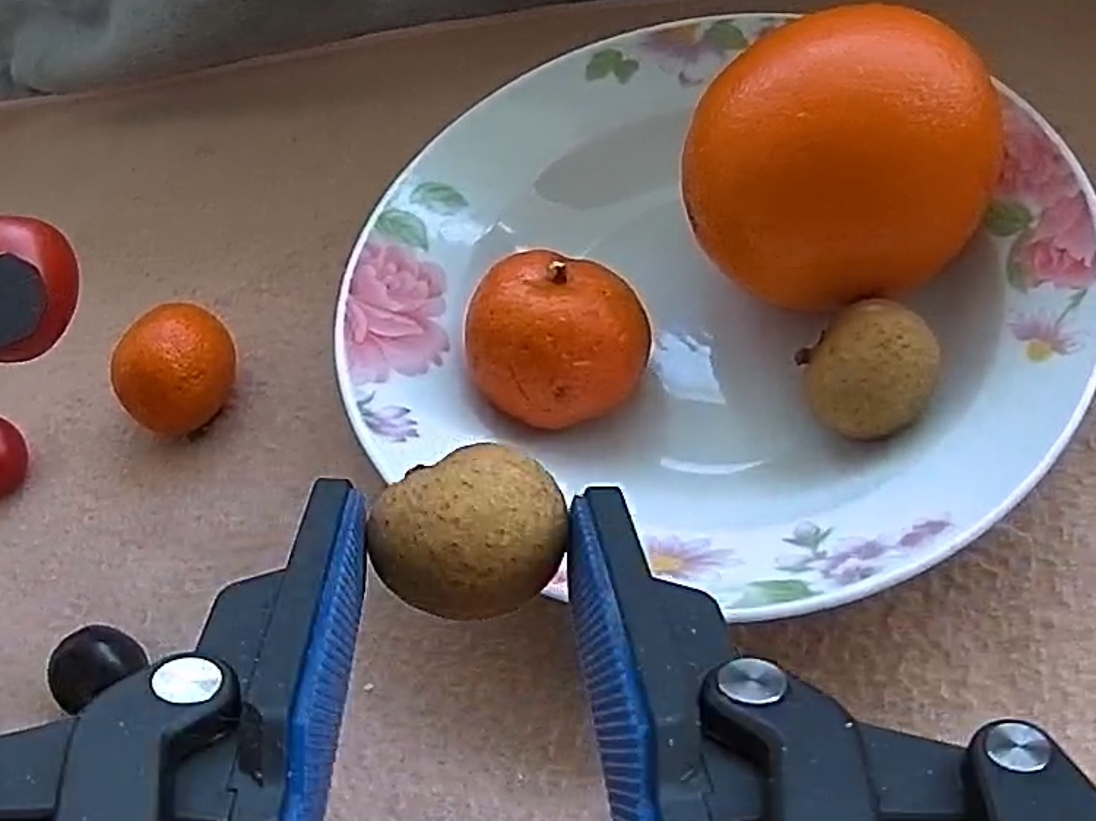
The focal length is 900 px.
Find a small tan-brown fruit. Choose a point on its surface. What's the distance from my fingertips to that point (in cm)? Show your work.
Where the fingertips would meet: at (461, 531), depth ≈ 12.9 cm
Small tan-brown fruit: at (469, 531), depth ≈ 11.3 cm
Ahead = object depth − fingertip depth = 11.3 − 12.9 = -1.6 cm
Right of the fingertips ≈ 0.1 cm
Down from the fingertips ≈ -0.5 cm
Distance = √(ahead² + right² + down²) = √((-1.6)² + 0.1² + (-0.5)²) = 1.7 cm
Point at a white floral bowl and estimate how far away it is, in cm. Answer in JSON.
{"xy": [754, 504], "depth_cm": 16.8}
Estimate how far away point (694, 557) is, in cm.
15.3
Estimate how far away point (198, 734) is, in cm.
7.2
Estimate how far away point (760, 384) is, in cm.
19.3
